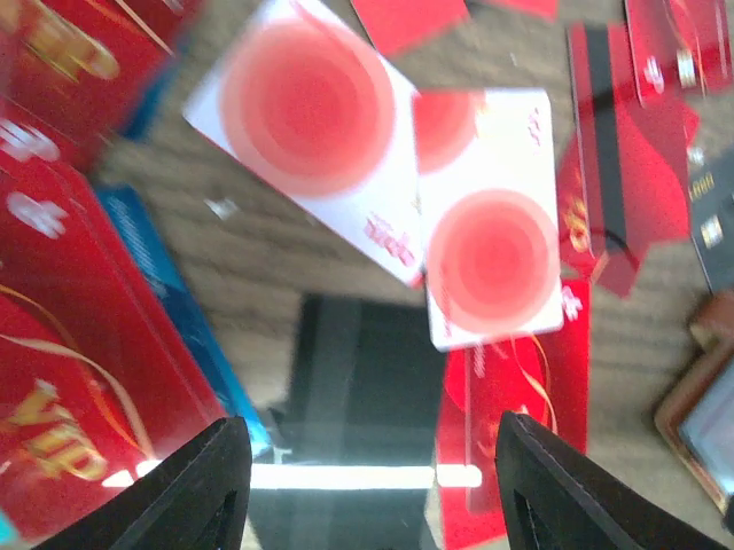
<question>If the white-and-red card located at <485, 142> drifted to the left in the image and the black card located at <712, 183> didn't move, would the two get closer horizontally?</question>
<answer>No.</answer>
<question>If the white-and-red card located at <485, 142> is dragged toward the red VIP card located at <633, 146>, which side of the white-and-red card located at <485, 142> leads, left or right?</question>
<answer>Right.</answer>
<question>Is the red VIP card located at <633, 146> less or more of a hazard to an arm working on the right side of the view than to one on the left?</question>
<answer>More.</answer>
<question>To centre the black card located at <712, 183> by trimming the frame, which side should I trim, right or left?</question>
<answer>Left.</answer>
